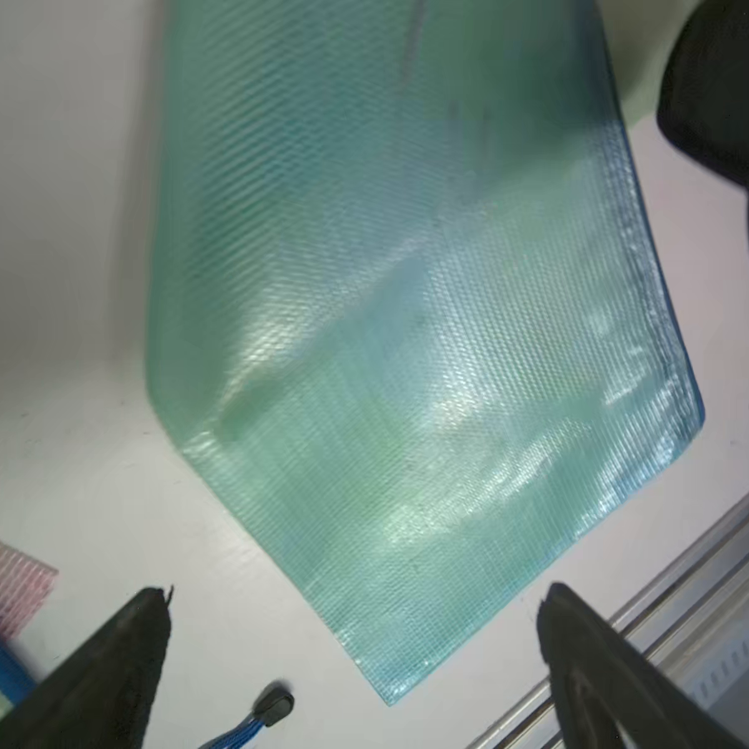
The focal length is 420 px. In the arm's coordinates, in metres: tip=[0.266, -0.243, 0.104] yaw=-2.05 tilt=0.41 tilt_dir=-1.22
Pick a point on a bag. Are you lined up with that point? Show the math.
Bag: pixel (413, 324)
Spot straight below the gripper: (298, 456)
Gap right in the picture ≈ 0.052 m
Gap up in the picture ≈ 0.053 m
Picture right, in the arm's axes = (cos(yaw), sin(yaw)) = (cos(-2.05), sin(-2.05)) = (-0.461, -0.887)
Picture up, in the arm's axes = (-sin(yaw), cos(yaw)) = (0.887, -0.461)
Move = gap right * picture right + gap up * picture up = 0.052 * (-0.461, -0.887) + 0.053 * (0.887, -0.461) = (0.023, -0.071) m
Target = tip + move = (0.266, -0.243) + (0.023, -0.071) = (0.289, -0.314) m
Length of the move = sqrt(0.023^2 + (-0.071)^2) = 0.075 m
Lined up (within 0.02 m)? 0.075 >= 0.02, so no
